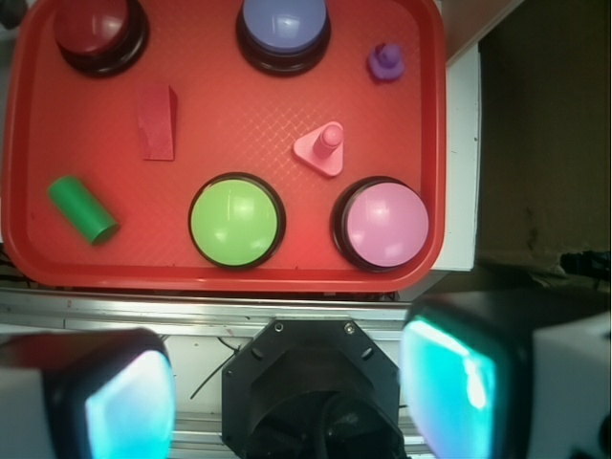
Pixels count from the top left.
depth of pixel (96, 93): 0.272 m
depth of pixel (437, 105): 0.279 m
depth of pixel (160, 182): 0.276 m
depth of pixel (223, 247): 0.251 m
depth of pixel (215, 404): 0.282 m
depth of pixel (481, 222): 0.321 m
